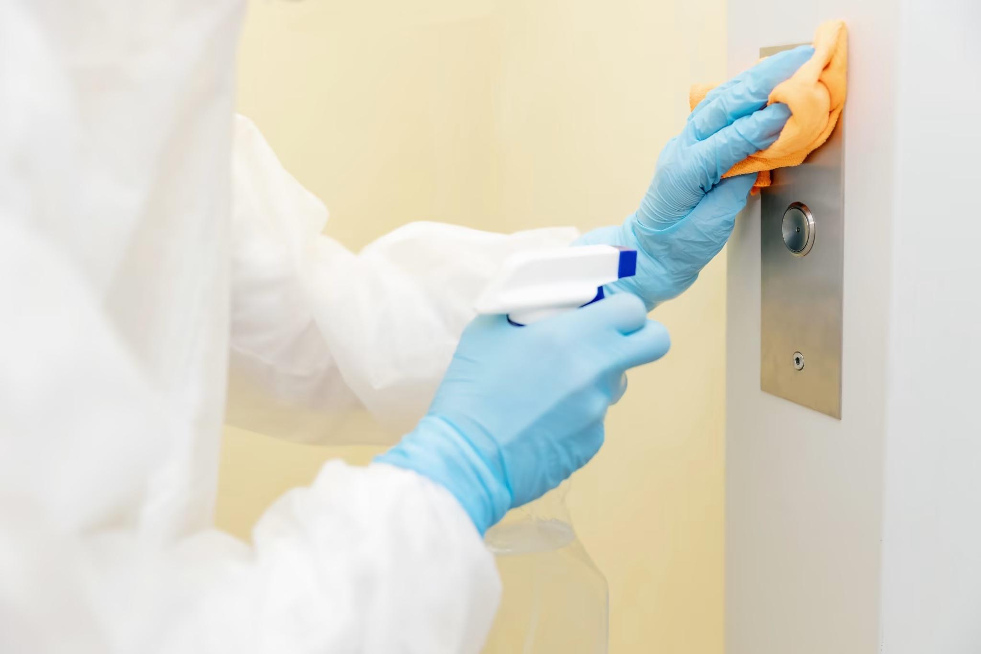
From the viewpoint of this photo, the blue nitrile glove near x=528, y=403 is 87 cm away.
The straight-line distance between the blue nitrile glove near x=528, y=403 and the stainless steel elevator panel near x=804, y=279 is 27 cm.
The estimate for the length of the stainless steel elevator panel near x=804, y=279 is 28 cm.
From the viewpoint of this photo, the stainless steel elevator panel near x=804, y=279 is 99 cm away.
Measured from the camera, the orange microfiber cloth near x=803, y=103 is 90 cm away.
